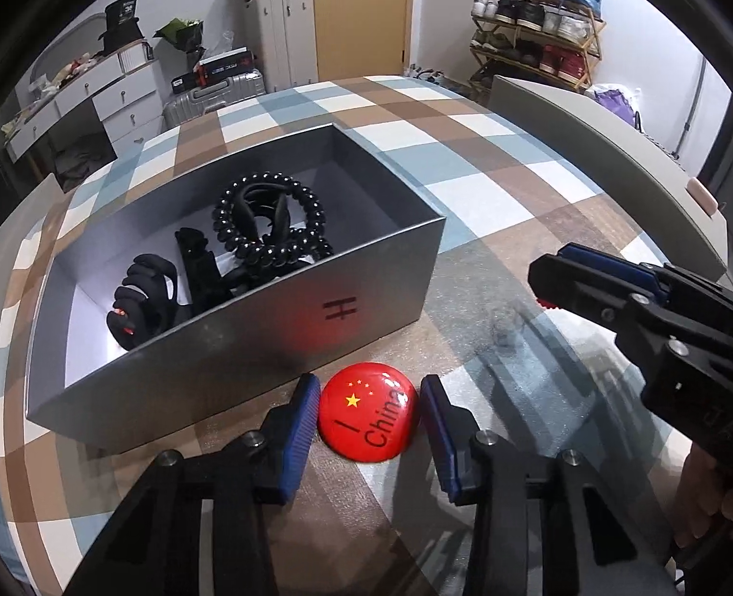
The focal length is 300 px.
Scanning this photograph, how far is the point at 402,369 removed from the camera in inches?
5.14

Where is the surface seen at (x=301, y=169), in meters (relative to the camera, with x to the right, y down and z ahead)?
(-0.035, -0.070, 0.148)

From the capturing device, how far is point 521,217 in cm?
19.4

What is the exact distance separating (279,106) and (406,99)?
0.174 m

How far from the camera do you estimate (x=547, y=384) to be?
12.4 centimetres

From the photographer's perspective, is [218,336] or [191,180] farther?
[191,180]

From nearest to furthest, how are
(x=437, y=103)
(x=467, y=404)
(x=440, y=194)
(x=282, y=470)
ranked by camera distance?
(x=282, y=470)
(x=467, y=404)
(x=440, y=194)
(x=437, y=103)

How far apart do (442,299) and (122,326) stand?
0.157 metres

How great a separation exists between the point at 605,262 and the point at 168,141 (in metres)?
0.484

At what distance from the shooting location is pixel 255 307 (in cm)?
8.0

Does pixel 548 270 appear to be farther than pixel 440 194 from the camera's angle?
No

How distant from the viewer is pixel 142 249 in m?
0.132

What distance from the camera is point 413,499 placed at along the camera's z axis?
0.320ft

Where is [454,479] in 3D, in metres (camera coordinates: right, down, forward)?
(0.023, 0.047, 0.064)

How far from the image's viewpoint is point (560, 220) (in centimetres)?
19.7

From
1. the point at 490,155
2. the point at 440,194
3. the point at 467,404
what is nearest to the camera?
the point at 467,404

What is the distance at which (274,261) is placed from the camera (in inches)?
4.68

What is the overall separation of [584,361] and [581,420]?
0.035 meters

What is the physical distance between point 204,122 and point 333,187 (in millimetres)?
335

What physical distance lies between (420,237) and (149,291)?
115 millimetres

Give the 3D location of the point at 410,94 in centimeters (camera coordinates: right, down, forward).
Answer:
(6.3, -29.8, 35.5)

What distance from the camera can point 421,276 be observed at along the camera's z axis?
0.374 feet
